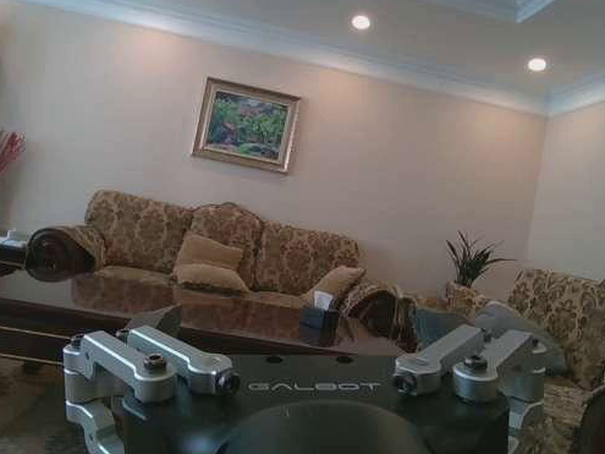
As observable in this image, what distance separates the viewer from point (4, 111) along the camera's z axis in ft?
11.561

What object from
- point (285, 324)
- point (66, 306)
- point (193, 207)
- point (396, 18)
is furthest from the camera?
point (193, 207)

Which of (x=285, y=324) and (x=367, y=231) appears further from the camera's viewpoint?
(x=367, y=231)

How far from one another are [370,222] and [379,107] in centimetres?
98.0

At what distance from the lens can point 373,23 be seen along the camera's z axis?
351.3 centimetres

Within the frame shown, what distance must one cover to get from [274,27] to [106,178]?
1825 millimetres

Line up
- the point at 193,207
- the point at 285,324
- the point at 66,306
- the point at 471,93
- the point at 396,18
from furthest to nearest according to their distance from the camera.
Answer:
the point at 471,93 → the point at 193,207 → the point at 396,18 → the point at 285,324 → the point at 66,306

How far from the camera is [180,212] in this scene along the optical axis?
11.575ft

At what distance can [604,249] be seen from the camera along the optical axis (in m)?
3.480

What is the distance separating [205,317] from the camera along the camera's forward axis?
6.289 ft

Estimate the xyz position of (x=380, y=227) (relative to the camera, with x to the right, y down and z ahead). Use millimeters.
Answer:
(648, -5, 4066)

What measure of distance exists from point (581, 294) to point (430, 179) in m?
1.798

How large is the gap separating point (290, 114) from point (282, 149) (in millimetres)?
301

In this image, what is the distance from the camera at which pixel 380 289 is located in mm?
3030

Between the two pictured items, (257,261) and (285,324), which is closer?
(285,324)

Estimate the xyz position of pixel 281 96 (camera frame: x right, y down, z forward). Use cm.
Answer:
(-17.5, -107.9, 389.1)

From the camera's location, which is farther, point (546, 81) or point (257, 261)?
point (546, 81)

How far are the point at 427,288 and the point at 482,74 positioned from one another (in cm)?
189.4

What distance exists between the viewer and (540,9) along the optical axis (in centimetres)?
295.1

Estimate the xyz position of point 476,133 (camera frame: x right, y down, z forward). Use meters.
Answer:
(1.506, -0.815, 4.220)

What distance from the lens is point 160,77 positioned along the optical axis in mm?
3741

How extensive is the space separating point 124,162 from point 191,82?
83.9cm

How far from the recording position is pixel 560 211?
3.974 m
